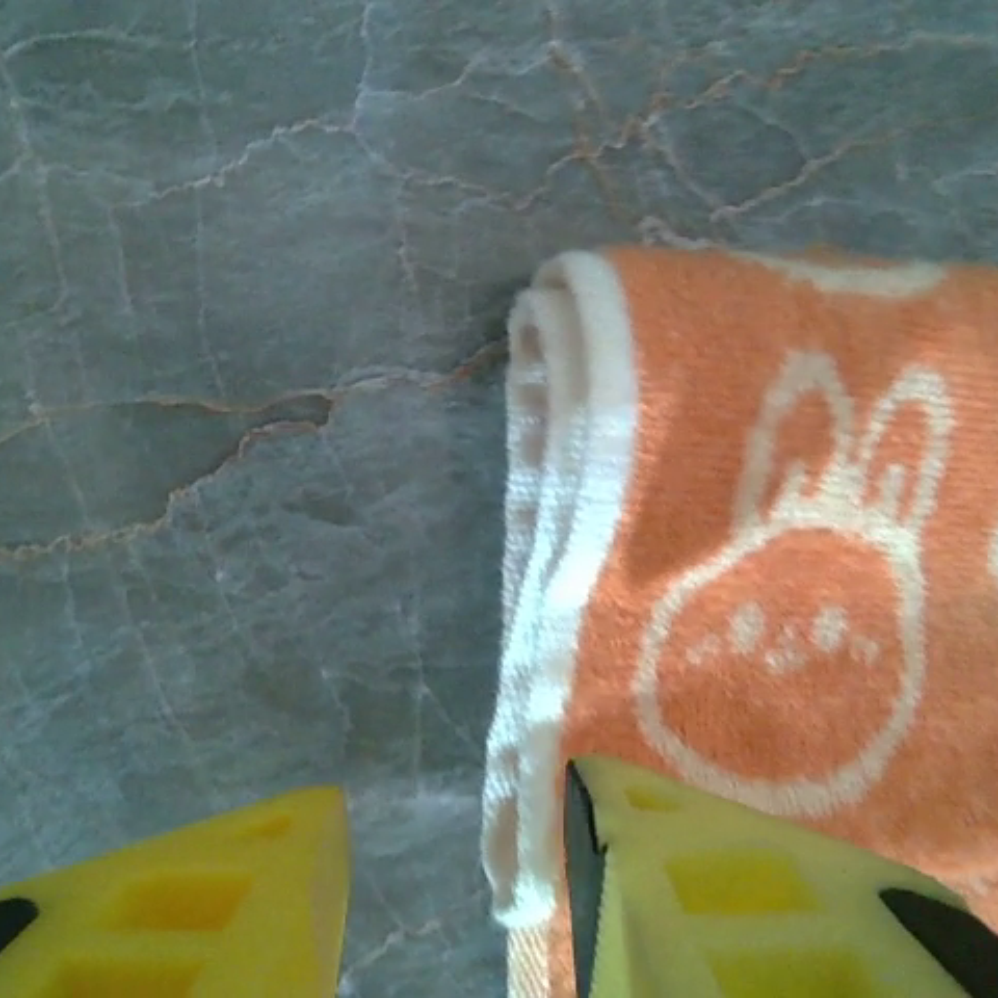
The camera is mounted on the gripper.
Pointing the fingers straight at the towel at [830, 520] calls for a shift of 2 inches right and 1 inch up.
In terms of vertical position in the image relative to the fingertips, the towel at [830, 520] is further up.
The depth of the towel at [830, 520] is 4 inches.
